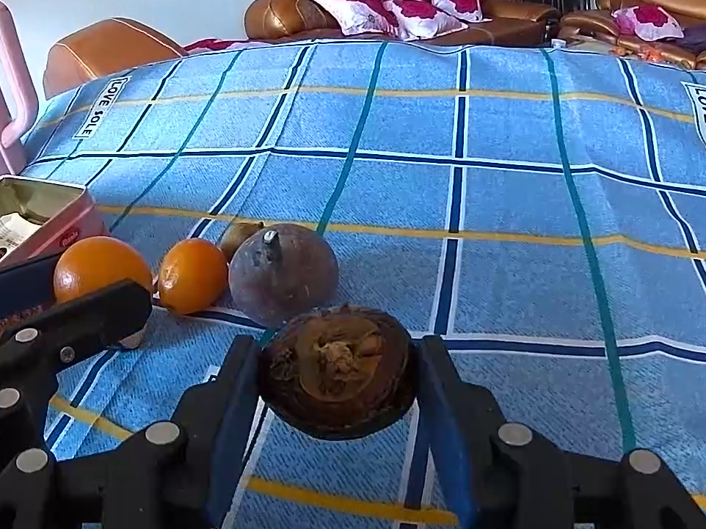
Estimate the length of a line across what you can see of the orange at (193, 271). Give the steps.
Physical span ≈ 3.7 cm
Opposite edges: (193, 238), (193, 312)
Span in pixels = 312 - 238 = 74 px
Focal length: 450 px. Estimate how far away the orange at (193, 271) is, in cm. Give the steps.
Distance = focal length × physical span / span in pixels = 450 × 3.7 / 74 = 22.5 cm
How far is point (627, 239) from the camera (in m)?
0.221
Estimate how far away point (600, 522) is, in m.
0.059
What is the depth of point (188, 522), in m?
0.062
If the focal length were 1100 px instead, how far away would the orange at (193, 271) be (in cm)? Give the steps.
Distance = focal length × physical span / span in pixels = 1100 × 3.7 / 74 = 55.0 cm
